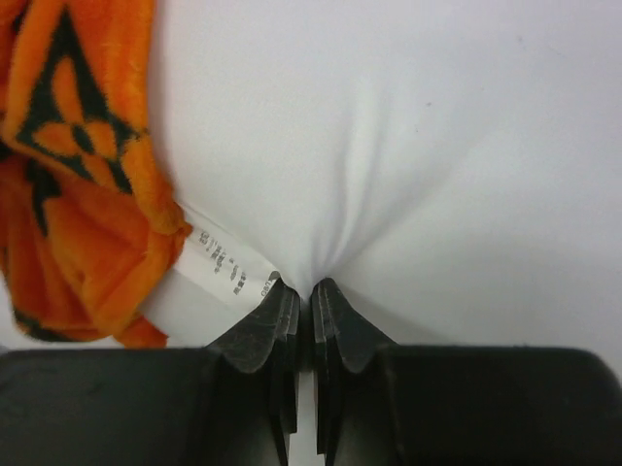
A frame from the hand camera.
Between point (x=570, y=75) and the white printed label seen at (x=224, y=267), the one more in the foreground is point (x=570, y=75).
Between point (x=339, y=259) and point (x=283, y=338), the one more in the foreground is point (x=283, y=338).
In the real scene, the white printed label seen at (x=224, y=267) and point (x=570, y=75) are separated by 158 mm, point to point.
